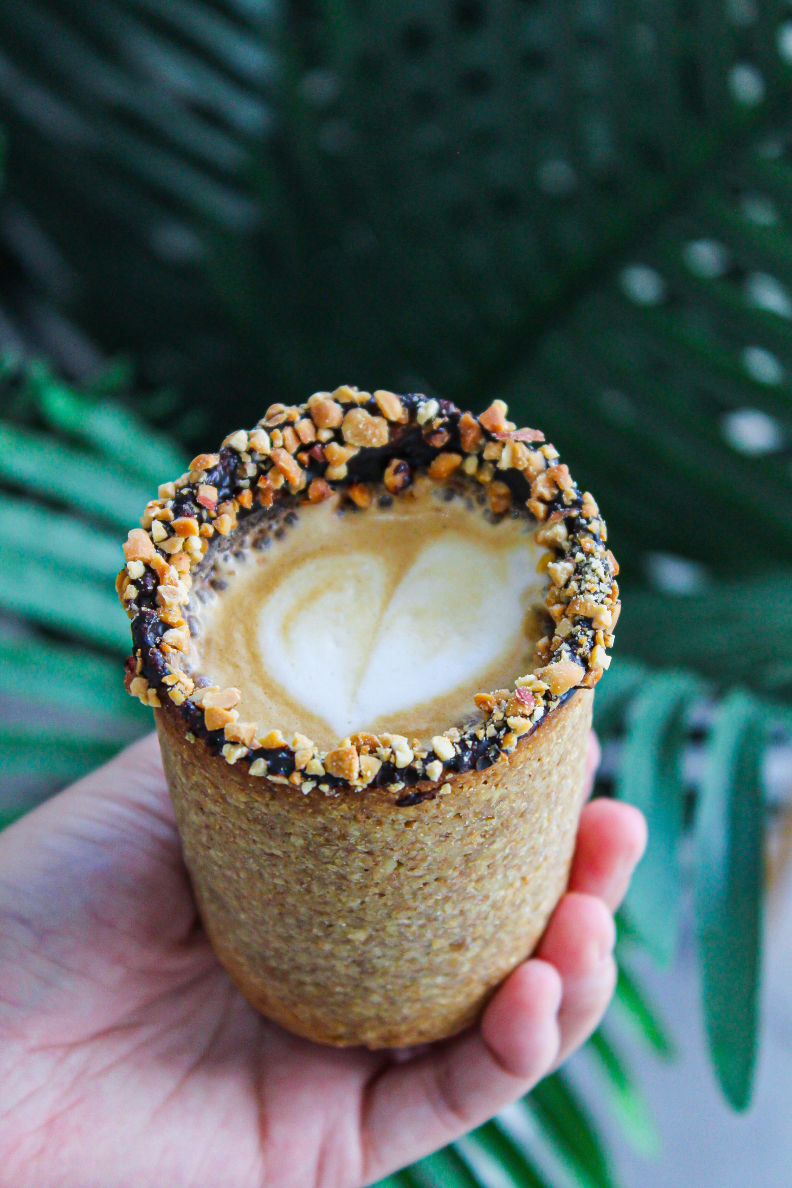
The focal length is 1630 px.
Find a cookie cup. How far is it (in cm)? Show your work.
Pixel: (373, 814)
Opposite edges: (359, 391), (378, 1047)
Span in the image = sqrt((378 - 359)^2 + (1047 - 391)^2) = 656 px
Actual span: about 8.8 cm
Depth = focal length * actual span / span in the image = 1630 * 8.8 / 656 = 21.9 cm
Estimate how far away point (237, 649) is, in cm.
22.1
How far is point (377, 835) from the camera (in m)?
0.204
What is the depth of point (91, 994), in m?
0.253
